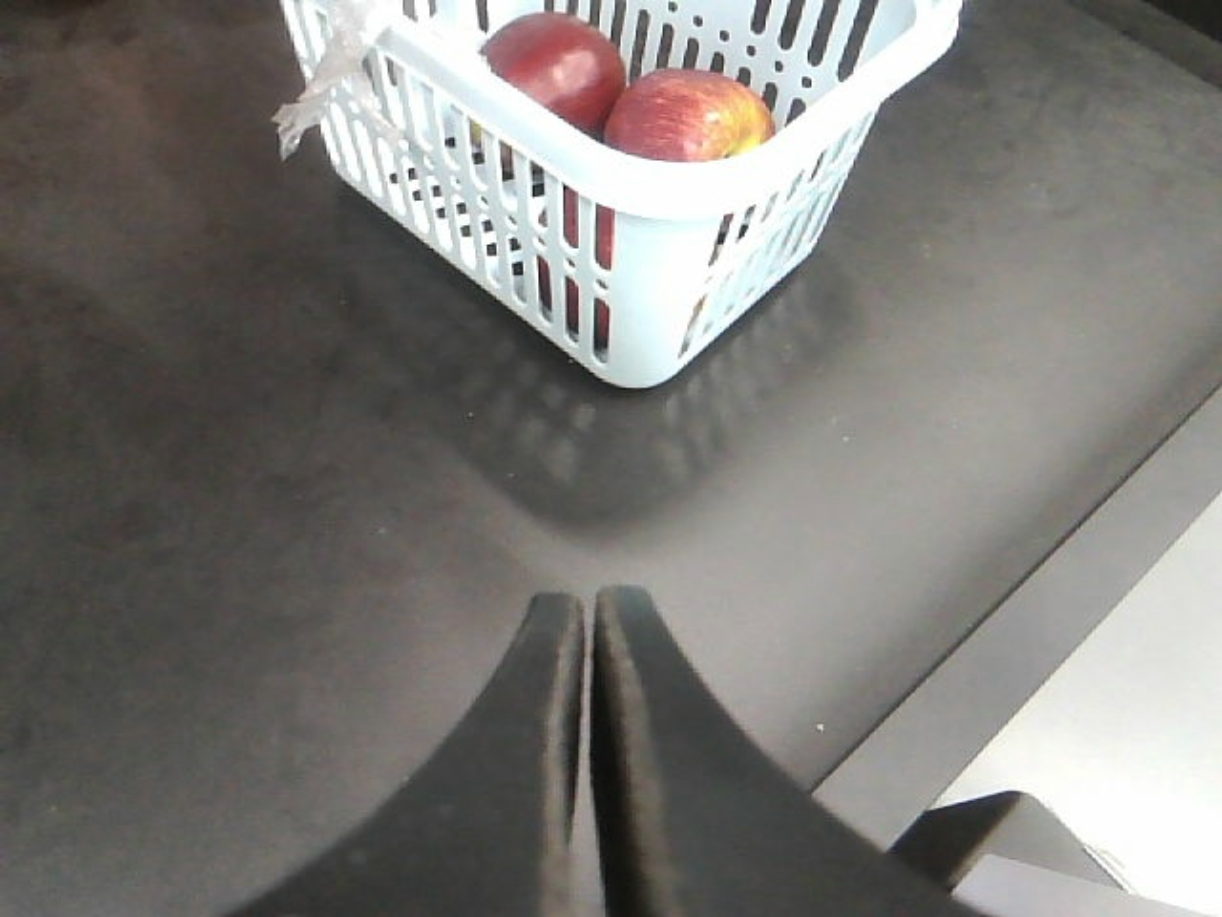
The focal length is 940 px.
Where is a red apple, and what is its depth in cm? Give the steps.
Position in the image: (676, 115)
Endpoints: (614, 110), (772, 123)
Size in the image = sqrt((772 - 614)^2 + (123 - 110)^2) = 159 px
Actual size: about 7.3 cm
Depth = focal length * actual size / size in the image = 940 * 7.3 / 159 = 43.2 cm
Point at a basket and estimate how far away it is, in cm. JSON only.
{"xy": [447, 148], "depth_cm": 37.9}
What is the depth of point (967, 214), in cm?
51.0
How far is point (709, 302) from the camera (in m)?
0.393
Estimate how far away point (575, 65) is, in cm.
45.3
